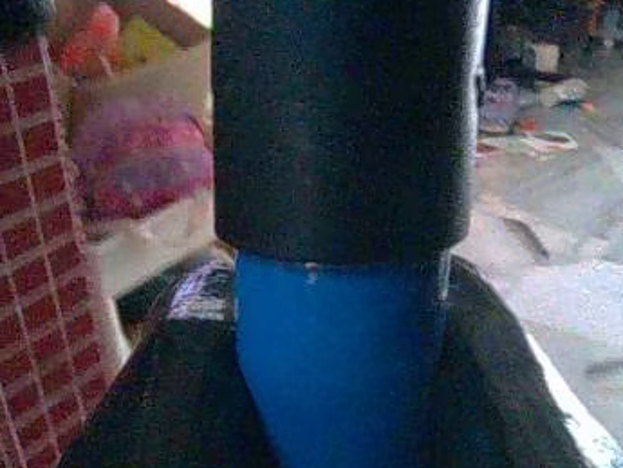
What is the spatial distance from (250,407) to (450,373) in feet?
0.063

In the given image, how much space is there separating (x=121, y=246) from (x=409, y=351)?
3.130ft

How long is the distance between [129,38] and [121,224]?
1.546 ft

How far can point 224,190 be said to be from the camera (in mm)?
68

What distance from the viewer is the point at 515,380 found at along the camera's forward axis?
0.068m

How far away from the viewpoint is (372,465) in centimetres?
6.8

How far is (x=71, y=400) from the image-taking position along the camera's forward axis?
0.912 meters

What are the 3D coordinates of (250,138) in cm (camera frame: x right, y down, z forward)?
(-0.5, -0.8, 6.3)

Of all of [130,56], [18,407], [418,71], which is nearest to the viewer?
[418,71]

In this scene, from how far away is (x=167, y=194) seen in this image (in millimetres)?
1034

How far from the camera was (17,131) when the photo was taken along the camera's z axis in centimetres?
75.2

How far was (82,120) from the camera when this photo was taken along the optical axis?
1.030m

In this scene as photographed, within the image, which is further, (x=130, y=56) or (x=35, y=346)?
(x=130, y=56)

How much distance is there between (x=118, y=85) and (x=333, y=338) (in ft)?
3.629

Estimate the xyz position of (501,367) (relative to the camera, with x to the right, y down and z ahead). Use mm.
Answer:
(17, 12, 69)

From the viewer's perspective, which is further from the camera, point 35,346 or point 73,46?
point 73,46

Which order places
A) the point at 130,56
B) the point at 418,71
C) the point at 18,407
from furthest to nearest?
the point at 130,56, the point at 18,407, the point at 418,71

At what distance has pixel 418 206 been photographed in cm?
6.2

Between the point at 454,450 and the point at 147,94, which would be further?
the point at 147,94

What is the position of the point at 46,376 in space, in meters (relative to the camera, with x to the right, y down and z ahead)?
(-0.321, 0.172, 0.867)

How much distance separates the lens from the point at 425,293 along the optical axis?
0.065 meters
